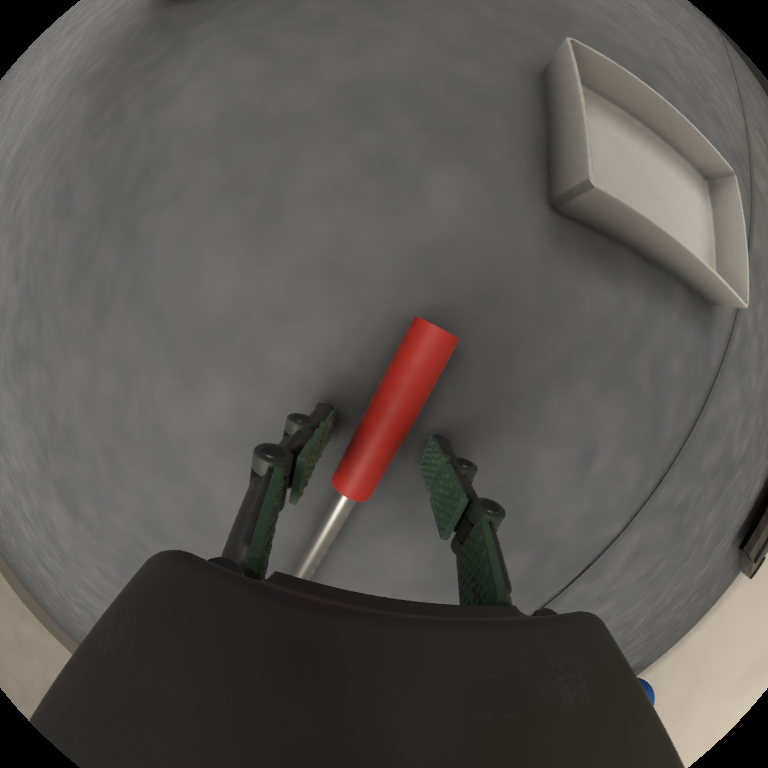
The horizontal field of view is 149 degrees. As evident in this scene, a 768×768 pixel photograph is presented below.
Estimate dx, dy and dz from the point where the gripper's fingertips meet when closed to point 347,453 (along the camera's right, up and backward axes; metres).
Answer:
(-0.019, -0.002, -0.002)

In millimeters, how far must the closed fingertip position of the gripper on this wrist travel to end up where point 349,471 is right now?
21

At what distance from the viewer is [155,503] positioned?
0.666 ft

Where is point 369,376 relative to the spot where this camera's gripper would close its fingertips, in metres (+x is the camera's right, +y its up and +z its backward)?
(-0.006, 0.043, -0.012)

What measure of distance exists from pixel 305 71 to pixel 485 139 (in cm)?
14.7

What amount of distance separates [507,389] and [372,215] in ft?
0.452

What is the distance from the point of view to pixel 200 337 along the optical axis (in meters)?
0.172

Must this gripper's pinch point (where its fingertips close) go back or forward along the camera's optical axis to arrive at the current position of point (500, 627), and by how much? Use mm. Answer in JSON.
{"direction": "back", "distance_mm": 130}

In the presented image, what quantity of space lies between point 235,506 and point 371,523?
109mm

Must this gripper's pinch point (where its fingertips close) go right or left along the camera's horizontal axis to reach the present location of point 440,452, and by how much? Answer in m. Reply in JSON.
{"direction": "right", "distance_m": 0.034}

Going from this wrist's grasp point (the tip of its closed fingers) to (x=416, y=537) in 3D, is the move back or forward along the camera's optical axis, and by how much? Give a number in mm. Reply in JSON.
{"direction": "forward", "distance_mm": 39}

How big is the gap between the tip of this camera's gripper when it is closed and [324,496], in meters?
0.065

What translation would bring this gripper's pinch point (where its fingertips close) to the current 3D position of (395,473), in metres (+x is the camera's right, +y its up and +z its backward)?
(0.010, -0.022, -0.026)

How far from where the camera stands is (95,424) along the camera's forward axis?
7.35 inches

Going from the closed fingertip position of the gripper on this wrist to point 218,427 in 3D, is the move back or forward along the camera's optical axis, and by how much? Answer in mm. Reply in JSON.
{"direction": "forward", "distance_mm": 19}

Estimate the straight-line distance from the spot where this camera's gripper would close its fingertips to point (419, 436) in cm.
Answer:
3.3

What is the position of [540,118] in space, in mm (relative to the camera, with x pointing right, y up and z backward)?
(118, 200, -135)

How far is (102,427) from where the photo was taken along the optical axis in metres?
0.187

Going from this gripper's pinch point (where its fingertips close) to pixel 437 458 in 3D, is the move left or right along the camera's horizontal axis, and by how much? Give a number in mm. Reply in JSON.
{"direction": "right", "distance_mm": 33}

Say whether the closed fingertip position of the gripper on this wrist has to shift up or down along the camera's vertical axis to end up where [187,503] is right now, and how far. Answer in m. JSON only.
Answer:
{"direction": "down", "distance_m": 0.065}
